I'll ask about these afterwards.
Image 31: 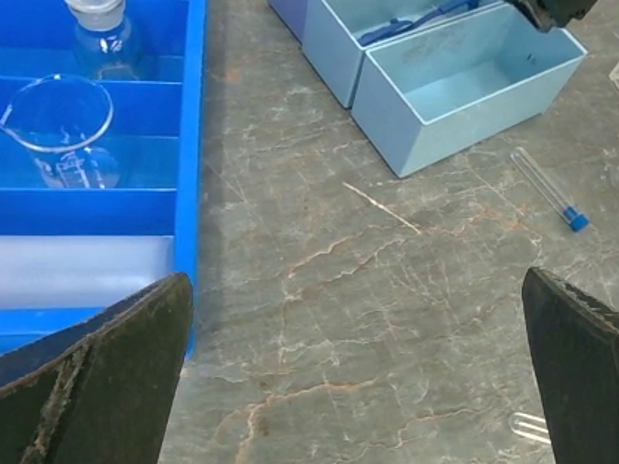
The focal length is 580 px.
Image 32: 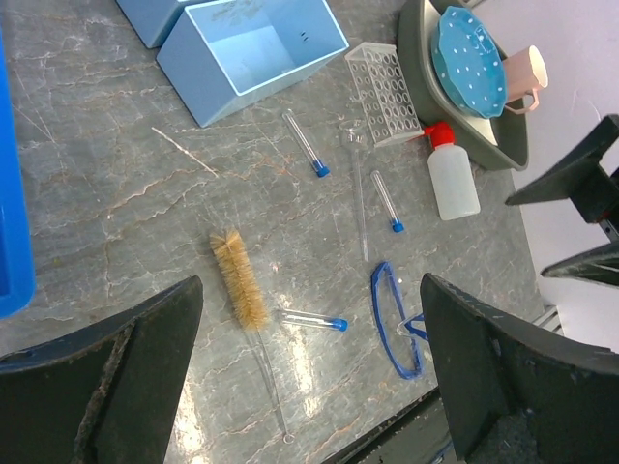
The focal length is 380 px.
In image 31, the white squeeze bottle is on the left.
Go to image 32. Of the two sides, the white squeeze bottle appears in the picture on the right.
